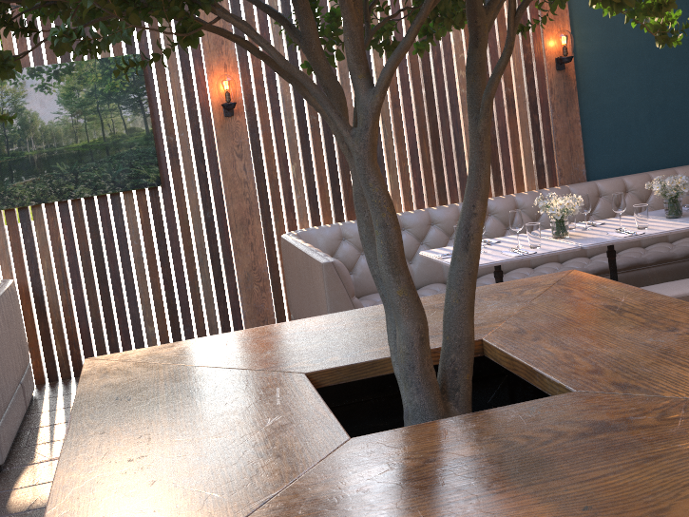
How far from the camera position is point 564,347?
7.35ft

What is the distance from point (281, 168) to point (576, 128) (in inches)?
97.8

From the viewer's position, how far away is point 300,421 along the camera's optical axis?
6.37 ft

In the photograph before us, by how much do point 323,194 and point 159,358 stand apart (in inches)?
160

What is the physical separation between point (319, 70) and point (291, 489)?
3.44 feet

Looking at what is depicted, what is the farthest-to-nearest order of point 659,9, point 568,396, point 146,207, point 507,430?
point 146,207, point 659,9, point 568,396, point 507,430

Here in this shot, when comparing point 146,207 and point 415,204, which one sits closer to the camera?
point 146,207

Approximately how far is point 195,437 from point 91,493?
0.30 metres

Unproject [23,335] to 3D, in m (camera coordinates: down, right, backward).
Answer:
(0.54, -2.25, -5.80)

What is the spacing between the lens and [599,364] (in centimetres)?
208

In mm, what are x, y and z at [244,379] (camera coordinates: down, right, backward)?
(331, -274, -2314)

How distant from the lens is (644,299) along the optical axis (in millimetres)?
2604

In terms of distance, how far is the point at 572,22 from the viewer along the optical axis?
6.95 metres

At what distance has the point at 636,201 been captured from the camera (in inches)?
274

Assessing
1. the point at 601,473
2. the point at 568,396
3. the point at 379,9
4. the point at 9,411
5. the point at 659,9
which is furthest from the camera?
the point at 9,411

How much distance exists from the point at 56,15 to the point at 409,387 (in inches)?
67.8

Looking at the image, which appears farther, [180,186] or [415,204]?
[415,204]

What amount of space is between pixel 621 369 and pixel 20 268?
16.8 feet

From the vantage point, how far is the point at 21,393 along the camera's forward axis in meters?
5.39

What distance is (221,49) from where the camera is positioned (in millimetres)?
6253

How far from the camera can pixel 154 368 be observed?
2.55 meters

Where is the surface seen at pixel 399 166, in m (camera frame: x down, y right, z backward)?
(-0.73, 0.44, -6.72)

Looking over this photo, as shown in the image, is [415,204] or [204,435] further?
[415,204]
